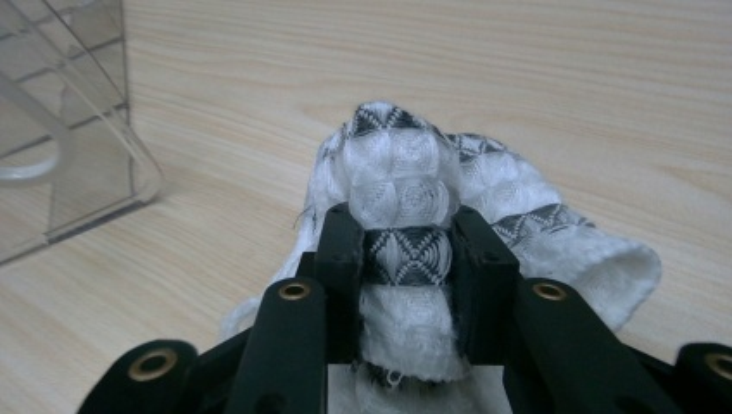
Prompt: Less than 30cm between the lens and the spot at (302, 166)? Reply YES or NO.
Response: YES

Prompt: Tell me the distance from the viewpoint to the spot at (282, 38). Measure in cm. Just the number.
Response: 23.2

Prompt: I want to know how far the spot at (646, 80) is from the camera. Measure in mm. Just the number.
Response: 168

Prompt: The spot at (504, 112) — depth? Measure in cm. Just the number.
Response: 17.1

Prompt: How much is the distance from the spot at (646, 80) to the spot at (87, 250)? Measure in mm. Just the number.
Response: 261

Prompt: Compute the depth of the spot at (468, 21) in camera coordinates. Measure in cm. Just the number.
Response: 21.3

